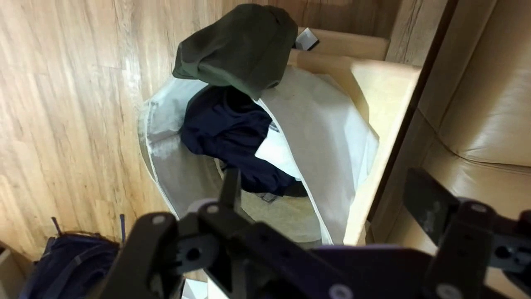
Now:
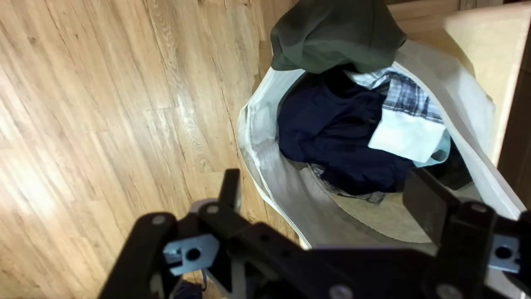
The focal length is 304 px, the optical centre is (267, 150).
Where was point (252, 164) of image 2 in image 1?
[146, 150]
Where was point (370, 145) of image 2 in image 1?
[256, 155]
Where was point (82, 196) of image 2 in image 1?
[8, 134]
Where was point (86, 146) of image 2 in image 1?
[21, 85]
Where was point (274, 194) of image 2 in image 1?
[161, 179]
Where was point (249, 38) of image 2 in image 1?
[205, 23]
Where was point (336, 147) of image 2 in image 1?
[232, 149]
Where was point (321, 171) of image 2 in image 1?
[223, 165]
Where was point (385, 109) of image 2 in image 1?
[270, 129]
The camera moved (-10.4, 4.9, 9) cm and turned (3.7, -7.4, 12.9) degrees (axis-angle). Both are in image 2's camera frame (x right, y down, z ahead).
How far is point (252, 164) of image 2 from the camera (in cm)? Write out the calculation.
In image 1: (146, 150)
Lens distortion: small
Corrected for the turn = (146, 150) rotated by (-3.7, 7.4, -12.9) degrees = (194, 191)
Disparity in x = 194 - 252 = -58 px
Pixels from centre = 194 - 267 = -73 px
Depth = (focal length * move right - pixels from centre * move ahead) / disparity = (304 * (-10.4) - (-73) * 9) / (-58) = (-3161.6 - (-657)) / (-58) = -2504.6 / (-58) = 43.2 cm
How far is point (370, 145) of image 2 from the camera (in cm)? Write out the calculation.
In image 1: (256, 155)
Lens distortion: small
Corrected for the turn = (256, 155) rotated by (-3.7, 7.4, -12.9) degrees = (299, 173)
Disparity in x = 299 - 370 = -71 px
Pixels from centre = 299 - 267 = 32 px
Depth = (focal length * move right - pixels from centre * move ahead) / disparity = (304 * (-10.4) - 32 * 9) / (-71) = (-3161.6 - 288) / (-71) = -3449.6 / (-71) = 48.6 cm
